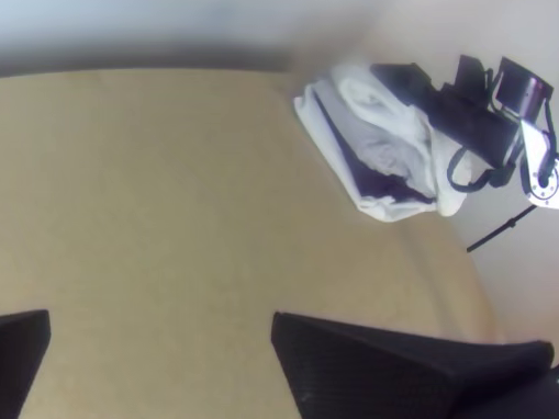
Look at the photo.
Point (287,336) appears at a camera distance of 10.2 cm.
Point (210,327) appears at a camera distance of 29.3 cm.
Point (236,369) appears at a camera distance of 28.7 cm.
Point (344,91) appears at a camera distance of 53.6 cm.
